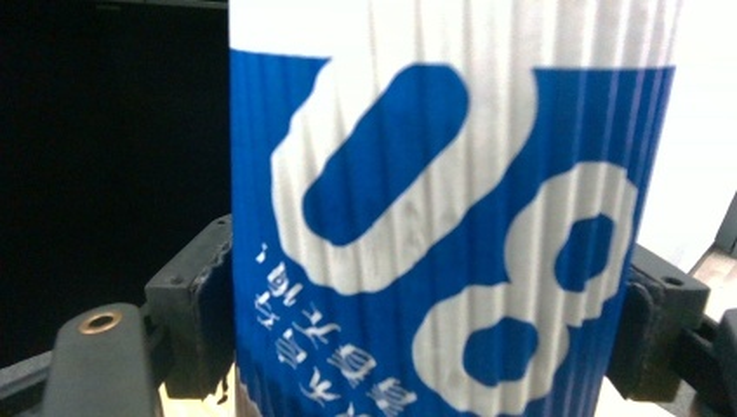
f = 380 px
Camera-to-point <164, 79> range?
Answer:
35.7 inches
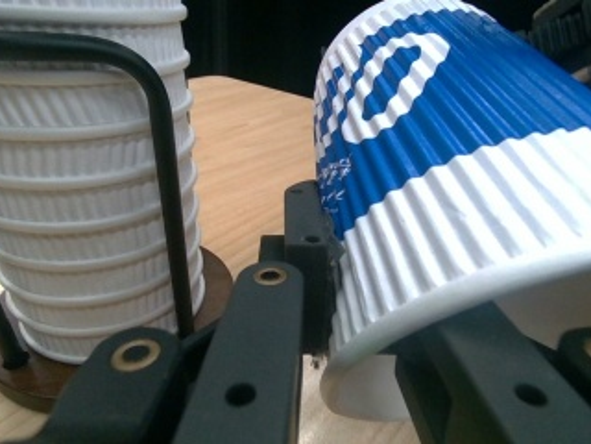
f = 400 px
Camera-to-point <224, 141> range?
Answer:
16.0 inches
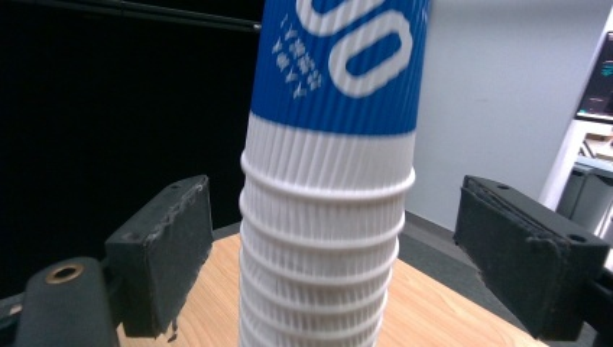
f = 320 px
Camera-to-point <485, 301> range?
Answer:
53.2 inches
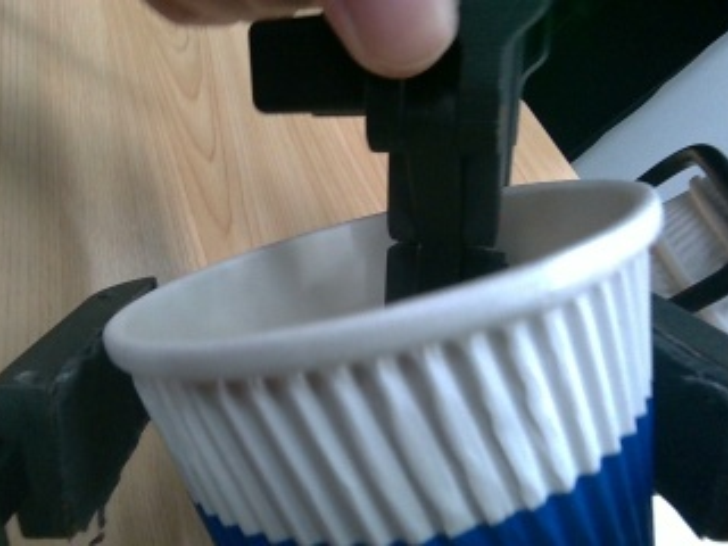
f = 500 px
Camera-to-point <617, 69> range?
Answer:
59.9 inches
